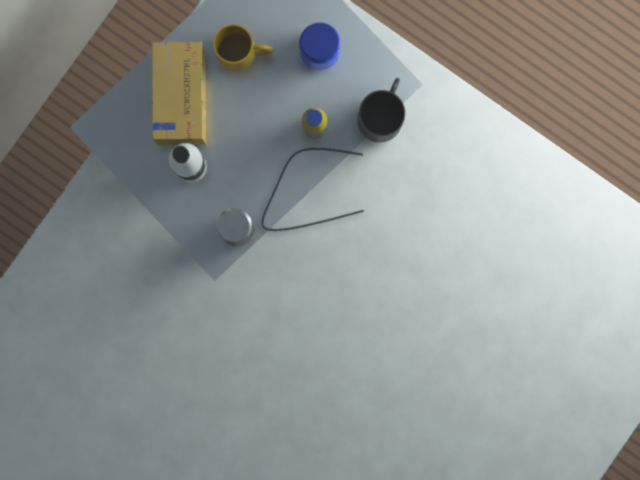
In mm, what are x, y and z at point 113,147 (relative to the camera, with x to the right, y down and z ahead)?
(-398, -178, 2994)

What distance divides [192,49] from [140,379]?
0.64m

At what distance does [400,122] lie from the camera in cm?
299.3

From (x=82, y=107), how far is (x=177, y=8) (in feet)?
1.09

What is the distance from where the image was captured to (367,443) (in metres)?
2.97

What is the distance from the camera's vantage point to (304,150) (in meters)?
2.99

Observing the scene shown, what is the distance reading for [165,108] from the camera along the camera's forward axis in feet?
9.52

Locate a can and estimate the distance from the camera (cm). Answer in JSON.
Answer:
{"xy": [235, 227], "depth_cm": 286.4}

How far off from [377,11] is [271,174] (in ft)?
3.01

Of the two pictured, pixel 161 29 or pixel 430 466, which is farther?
pixel 161 29

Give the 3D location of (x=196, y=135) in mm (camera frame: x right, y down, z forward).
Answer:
(-230, -195, 2900)

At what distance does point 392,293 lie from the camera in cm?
298.1

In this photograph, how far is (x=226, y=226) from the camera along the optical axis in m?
2.86

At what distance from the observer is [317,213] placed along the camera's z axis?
9.805ft

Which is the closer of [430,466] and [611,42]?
[430,466]

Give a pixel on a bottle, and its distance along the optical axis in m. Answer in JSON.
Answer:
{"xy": [314, 123], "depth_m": 2.863}

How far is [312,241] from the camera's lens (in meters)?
2.99

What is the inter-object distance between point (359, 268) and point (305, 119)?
0.31 m
